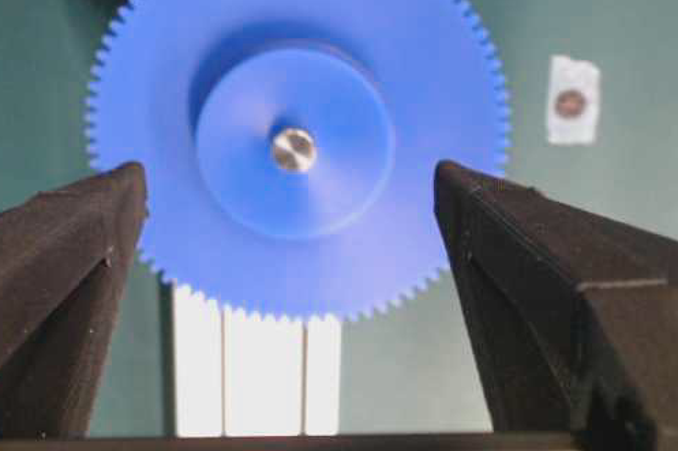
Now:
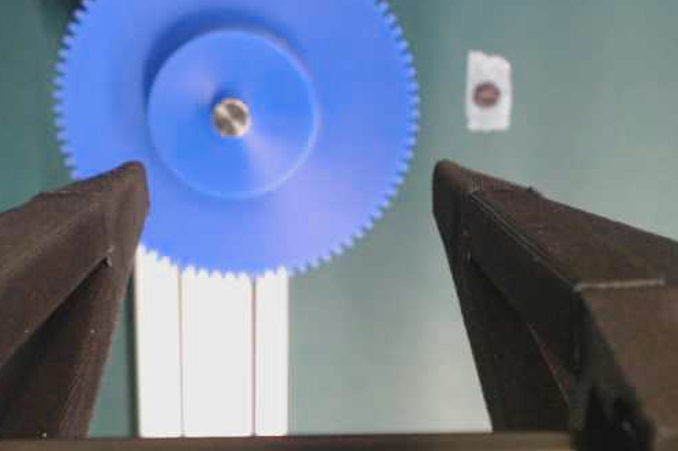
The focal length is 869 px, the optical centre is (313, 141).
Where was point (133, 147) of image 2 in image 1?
[177, 177]
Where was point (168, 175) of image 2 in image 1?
[218, 210]
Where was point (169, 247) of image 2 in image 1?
[218, 289]
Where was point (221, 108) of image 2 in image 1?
[282, 140]
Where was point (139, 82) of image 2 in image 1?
[185, 105]
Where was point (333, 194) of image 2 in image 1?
[407, 232]
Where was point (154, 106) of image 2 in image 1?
[204, 135]
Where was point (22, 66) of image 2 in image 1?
[45, 70]
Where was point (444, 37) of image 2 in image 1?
[524, 39]
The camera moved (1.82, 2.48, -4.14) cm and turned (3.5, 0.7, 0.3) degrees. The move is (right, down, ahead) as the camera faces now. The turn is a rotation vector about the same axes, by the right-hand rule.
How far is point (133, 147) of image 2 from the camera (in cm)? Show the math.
Match in image 1: (177, 177)
Lens distortion: small
With the camera's turn undone = (177, 177) rotated by (-3.5, -0.7, -0.3) degrees = (166, 231)
Shift in y = 231 - 147 = 84 px
Pixels from centre = 231 - 141 = 90 px
Depth = (focal length * move down - pixels from centre * move ahead) / shift = (869 * 2.48 - 90 * (-4.14)) / 84 = (2155.12 - (-372.6)) / 84 = 2527.72 / 84 = 30.1 cm
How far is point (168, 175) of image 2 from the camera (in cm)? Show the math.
Match in image 1: (218, 210)
Lens distortion: small
With the camera's turn undone = (218, 210) rotated by (-3.5, -0.7, -0.3) degrees = (207, 264)
Shift in y = 264 - 175 = 89 px
Pixels from centre = 264 - 141 = 123 px
Depth = (focal length * move down - pixels from centre * move ahead) / shift = (869 * 2.48 - 123 * (-4.14)) / 89 = (2155.12 - (-509.22)) / 89 = 2664.34 / 89 = 29.9 cm
